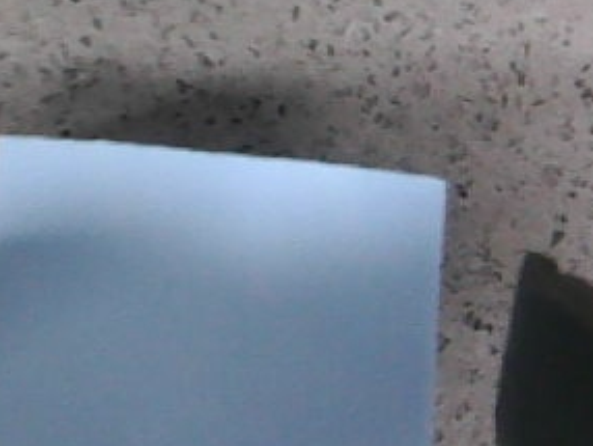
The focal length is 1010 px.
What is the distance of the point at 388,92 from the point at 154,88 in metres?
0.046

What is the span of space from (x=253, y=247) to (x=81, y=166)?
0.080ft

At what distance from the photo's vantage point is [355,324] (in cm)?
13.6

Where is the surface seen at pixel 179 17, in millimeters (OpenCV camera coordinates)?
(-22, -39, 190)

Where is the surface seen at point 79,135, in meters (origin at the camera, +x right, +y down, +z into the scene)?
(-0.040, -0.016, 0.186)

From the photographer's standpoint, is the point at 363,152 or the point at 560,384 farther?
the point at 363,152

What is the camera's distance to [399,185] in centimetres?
13.7

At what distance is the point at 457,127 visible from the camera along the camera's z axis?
0.203 m

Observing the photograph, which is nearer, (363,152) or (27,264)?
(27,264)

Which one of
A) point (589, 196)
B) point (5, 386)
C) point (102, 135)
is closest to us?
point (5, 386)

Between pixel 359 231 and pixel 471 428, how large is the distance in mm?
82

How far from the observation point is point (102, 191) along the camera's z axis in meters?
0.128

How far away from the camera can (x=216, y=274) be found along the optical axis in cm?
13.1

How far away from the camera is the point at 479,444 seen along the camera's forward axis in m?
0.205

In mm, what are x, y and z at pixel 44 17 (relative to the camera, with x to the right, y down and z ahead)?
(-47, -38, 184)

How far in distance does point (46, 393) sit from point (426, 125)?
10.2 centimetres

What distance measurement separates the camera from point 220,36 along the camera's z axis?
0.192 m

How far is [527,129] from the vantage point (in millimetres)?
206

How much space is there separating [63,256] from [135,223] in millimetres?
10

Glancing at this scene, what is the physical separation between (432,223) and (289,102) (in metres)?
0.064

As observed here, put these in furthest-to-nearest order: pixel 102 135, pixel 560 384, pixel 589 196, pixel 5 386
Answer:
pixel 589 196
pixel 102 135
pixel 5 386
pixel 560 384

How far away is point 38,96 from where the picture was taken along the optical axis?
18.4cm

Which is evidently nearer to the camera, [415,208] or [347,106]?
[415,208]
